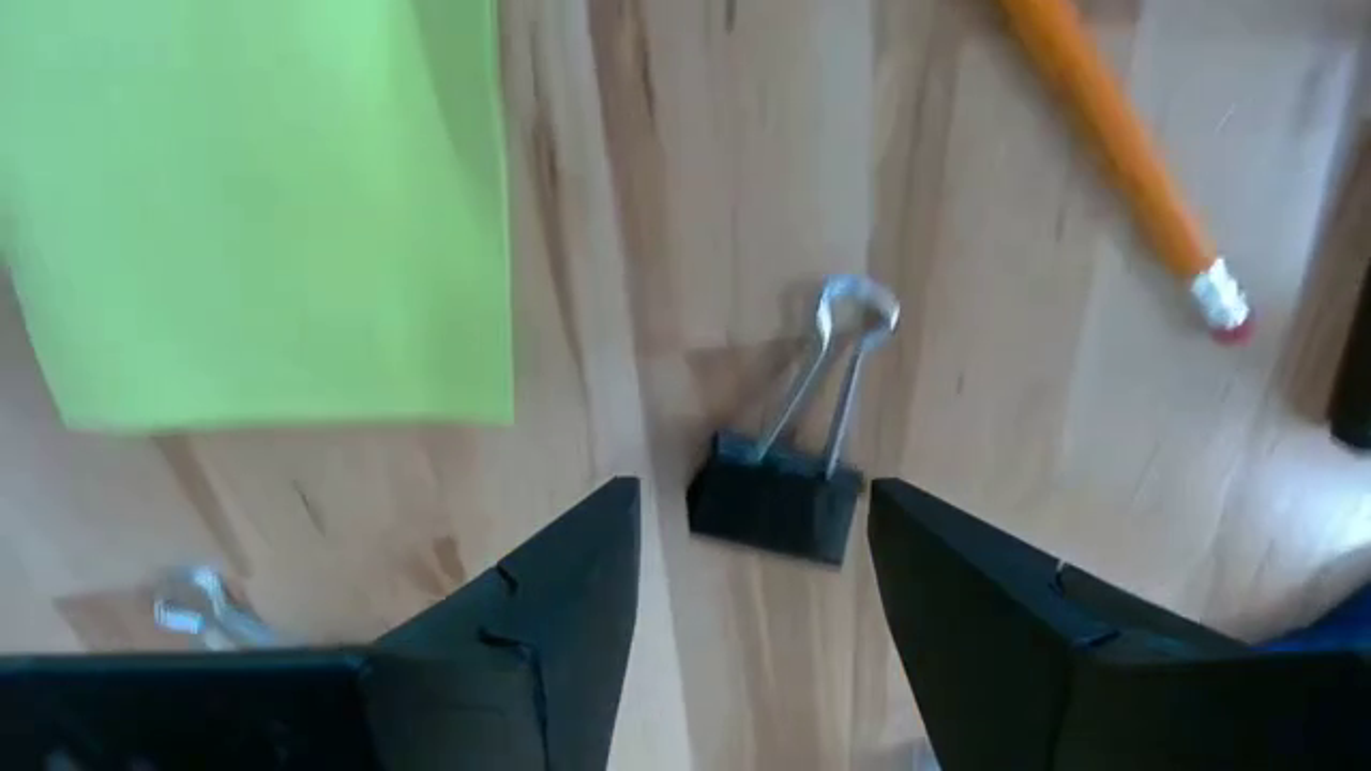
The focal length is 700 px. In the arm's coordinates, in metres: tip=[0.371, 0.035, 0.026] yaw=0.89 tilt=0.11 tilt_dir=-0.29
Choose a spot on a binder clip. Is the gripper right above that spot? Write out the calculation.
Binder clip: at (774, 493)
Spot straight below the gripper: (746, 410)
Offset right in the picture ≈ 0.005 m
Offset up in the picture ≈ -0.016 m
Picture right, in the arm's axes = (cos(yaw), sin(yaw)) = (cos(0.89), sin(0.89)) = (0.629, 0.777)
Picture up, in the arm's axes = (-sin(yaw), cos(yaw)) = (-0.777, 0.629)
Move = offset right × picture right + offset up × picture up = 0.005 × (0.629, 0.777) + (-0.016) × (-0.777, 0.629) = (0.016, -0.006) m
New position = tip + move = (0.371, 0.035) + (0.016, -0.006) = (0.387, 0.029) m
Distance to move = √(0.016² + (-0.006)²) = 0.017 m
Lined up (within 0.02 m)? 0.017 < 0.02, so yes
